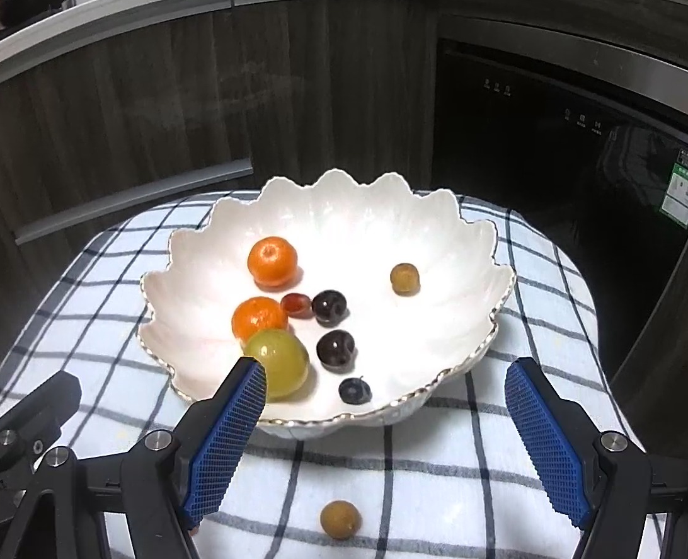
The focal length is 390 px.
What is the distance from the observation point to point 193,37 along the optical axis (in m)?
0.56

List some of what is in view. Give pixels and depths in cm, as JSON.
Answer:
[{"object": "built-in appliance", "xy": [569, 149], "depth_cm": 46.3}, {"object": "loose tan longan", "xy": [341, 518], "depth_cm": 18.5}, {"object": "white scalloped bowl", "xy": [443, 249], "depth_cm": 33.6}, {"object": "green fruit", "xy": [278, 361], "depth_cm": 24.3}]

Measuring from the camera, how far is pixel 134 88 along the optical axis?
58.0 centimetres

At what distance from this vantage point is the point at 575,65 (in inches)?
15.40

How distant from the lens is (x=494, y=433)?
23.0cm

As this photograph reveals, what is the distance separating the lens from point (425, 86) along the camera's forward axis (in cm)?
75.4

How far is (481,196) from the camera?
0.71 meters

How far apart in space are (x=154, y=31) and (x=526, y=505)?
0.81 m

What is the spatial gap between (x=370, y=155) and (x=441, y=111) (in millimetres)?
189

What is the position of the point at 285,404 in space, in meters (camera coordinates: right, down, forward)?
(-0.041, 0.087, 0.258)

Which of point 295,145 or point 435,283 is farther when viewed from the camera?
point 295,145

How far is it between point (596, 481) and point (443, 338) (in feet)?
0.74

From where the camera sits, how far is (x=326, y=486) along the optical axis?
219 mm

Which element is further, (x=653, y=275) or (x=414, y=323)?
(x=653, y=275)

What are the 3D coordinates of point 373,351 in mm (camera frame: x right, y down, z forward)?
(22, 55, 294)

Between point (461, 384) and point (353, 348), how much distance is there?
8.4cm

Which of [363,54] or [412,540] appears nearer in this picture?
[412,540]

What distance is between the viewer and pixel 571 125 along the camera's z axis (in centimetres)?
44.4
